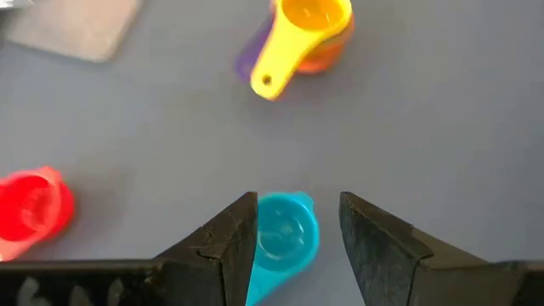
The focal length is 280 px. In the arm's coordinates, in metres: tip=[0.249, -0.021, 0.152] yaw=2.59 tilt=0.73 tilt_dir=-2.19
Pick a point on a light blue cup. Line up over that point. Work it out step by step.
Light blue cup: pixel (287, 230)
Spot straight below the gripper: (276, 239)
Error right in the image: about 0.011 m
Error up in the image: about 0.008 m
Image right, in the arm's axes = (cos(yaw), sin(yaw)) = (cos(2.59), sin(2.59)) = (-0.852, 0.524)
Image up, in the arm's axes = (-sin(yaw), cos(yaw)) = (-0.524, -0.852)
Move = error right * image right + error up * image up = 0.011 * (-0.852, 0.524) + 0.008 * (-0.524, -0.852) = (-0.014, -0.001) m
New position = tip + move = (0.249, -0.021) + (-0.014, -0.001) = (0.235, -0.022) m
Length of the move = sqrt((-0.014)^2 + (-0.001)^2) = 0.014 m
Lined up before the move (within 0.02 m)? 0.014 < 0.02, so yes
